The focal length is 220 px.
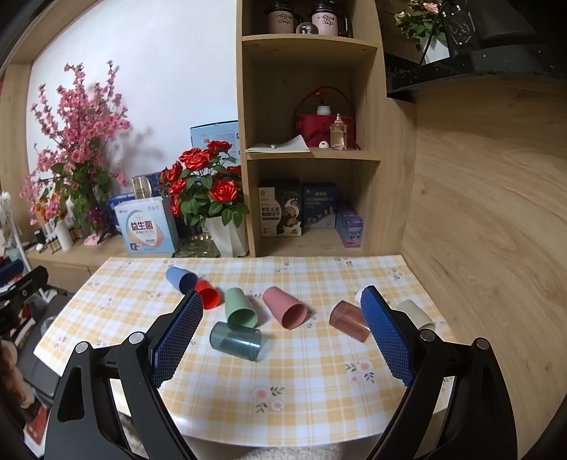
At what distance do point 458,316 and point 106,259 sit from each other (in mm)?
1368

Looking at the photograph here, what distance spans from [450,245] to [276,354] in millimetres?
508

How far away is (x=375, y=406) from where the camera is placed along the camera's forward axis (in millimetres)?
282

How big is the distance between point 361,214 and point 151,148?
106.3 cm

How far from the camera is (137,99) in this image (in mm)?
806

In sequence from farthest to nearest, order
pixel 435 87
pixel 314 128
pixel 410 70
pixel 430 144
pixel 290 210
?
pixel 290 210 > pixel 314 128 > pixel 430 144 > pixel 435 87 > pixel 410 70

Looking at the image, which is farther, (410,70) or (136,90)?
(136,90)

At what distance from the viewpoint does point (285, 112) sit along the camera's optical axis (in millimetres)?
834

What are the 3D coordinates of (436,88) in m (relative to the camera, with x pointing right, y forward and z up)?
(0.431, 0.383, 0.404)

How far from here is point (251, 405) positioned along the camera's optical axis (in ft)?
1.007

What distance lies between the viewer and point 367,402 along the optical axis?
0.964 feet

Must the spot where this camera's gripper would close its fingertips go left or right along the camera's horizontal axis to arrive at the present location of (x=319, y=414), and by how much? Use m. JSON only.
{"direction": "right", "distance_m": 0.068}

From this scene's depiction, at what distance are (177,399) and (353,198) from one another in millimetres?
936

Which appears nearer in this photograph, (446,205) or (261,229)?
(446,205)

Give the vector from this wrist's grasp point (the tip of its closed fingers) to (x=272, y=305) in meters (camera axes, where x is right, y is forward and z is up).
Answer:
(-0.019, 0.364, -0.127)

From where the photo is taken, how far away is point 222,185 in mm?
610

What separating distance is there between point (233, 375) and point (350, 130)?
0.873 metres

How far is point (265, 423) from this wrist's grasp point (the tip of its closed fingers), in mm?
326

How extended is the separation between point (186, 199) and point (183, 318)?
0.594 m

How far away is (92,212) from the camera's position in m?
0.935

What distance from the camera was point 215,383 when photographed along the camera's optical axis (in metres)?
0.347

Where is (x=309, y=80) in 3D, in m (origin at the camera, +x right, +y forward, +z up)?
(0.125, 0.766, 0.666)

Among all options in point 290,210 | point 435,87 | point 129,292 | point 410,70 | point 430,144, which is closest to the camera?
point 410,70

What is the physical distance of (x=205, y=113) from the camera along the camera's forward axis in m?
0.870

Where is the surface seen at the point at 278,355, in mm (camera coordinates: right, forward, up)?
(-3, 416, -255)

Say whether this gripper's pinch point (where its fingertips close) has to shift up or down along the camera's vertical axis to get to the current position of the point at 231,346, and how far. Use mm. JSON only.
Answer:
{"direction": "down", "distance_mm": 185}
